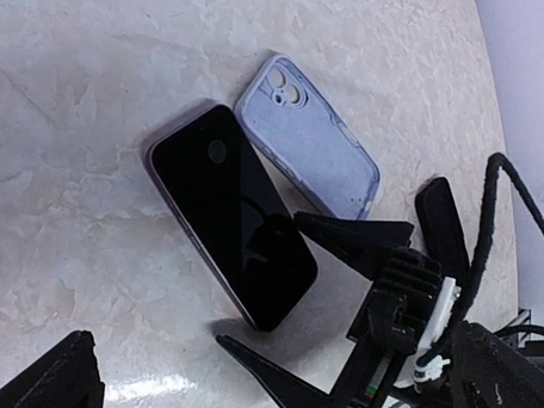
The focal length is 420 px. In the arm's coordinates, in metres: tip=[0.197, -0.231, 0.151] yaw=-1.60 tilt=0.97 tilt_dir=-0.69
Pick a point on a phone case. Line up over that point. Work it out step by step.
Phone case: at (285, 116)
Going straight down, the gripper lands at: (89, 300)
Offset right in the picture ≈ 0.141 m
Offset up in the picture ≈ 0.130 m
Picture right, in the arm's axes = (cos(yaw), sin(yaw)) = (cos(-1.60), sin(-1.60)) = (-0.029, -1.000)
Picture up, in the arm's axes = (-sin(yaw), cos(yaw)) = (1.000, -0.029)
Move = offset right × picture right + offset up × picture up = 0.141 × (-0.029, -1.000) + 0.130 × (1.000, -0.029) = (0.126, -0.145) m
Target = tip + move = (0.197, -0.231) + (0.126, -0.145) = (0.323, -0.376) m
Distance to move = √(0.126² + (-0.145)²) = 0.192 m
Already lined up (within 0.02 m)? 0.192 ≥ 0.02, so no
